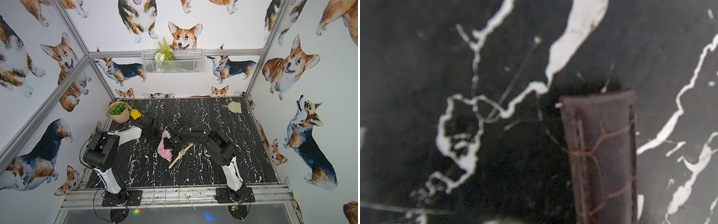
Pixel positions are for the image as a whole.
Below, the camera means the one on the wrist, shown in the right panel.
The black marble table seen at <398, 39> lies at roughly 5.5 cm from the camera.
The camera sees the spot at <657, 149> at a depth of 8.0 cm.
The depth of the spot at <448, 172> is 6.6 cm.
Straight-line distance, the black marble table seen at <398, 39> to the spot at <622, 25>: 4.4 cm.
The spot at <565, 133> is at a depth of 6.8 cm.
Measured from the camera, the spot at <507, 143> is 6.7 cm away.
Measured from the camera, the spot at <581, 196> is 7.2 cm away.
